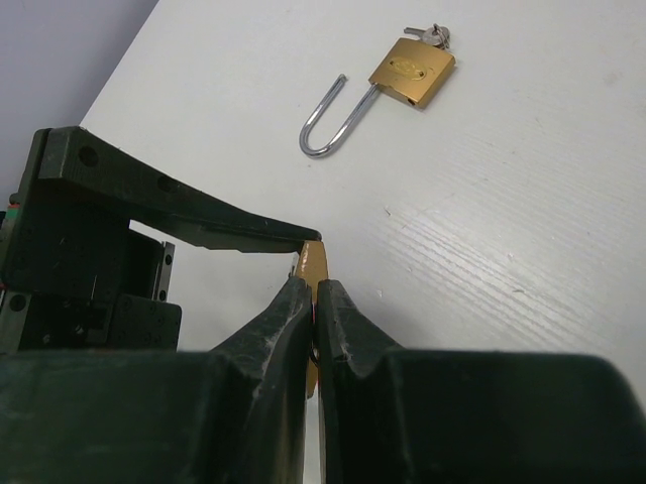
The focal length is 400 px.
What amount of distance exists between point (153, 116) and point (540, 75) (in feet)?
1.41

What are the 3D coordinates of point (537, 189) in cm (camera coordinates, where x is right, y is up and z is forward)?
(14.4, 3.3, 26.1)

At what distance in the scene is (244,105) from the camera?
1.386 ft

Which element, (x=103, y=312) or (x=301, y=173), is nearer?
(x=103, y=312)

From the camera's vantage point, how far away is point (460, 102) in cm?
30.4

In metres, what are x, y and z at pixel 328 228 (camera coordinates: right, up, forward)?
(0.007, 0.009, 0.330)

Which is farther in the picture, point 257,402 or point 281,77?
point 281,77

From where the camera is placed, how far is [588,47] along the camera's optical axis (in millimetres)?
270

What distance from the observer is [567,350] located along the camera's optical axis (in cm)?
22.9

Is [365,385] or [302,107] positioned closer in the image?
[365,385]

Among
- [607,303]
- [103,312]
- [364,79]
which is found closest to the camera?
[103,312]

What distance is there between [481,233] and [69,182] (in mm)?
239

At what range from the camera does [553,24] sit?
0.29 metres

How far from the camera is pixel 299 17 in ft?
1.38

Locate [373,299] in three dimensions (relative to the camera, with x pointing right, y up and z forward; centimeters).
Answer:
(3.9, -4.5, 29.3)

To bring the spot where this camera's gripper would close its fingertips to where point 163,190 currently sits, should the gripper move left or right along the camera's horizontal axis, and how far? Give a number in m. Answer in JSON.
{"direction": "left", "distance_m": 0.066}

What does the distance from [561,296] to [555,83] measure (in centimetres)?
15.0

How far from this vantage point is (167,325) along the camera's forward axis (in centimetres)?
20.7

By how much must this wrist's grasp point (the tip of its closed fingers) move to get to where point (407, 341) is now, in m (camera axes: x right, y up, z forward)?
(0.062, -0.052, 0.124)

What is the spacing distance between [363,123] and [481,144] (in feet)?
0.34

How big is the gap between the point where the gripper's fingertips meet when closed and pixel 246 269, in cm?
21.7

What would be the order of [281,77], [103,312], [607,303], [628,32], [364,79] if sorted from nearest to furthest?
[103,312] < [607,303] < [628,32] < [364,79] < [281,77]

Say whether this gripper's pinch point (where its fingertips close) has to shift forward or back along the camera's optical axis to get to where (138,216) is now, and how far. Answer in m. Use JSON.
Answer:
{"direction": "forward", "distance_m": 0.023}

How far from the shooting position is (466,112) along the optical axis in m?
0.30

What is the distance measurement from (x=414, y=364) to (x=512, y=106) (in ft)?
0.99

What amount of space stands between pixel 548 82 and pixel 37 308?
32.7 centimetres

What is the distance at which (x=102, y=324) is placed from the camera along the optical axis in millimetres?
173
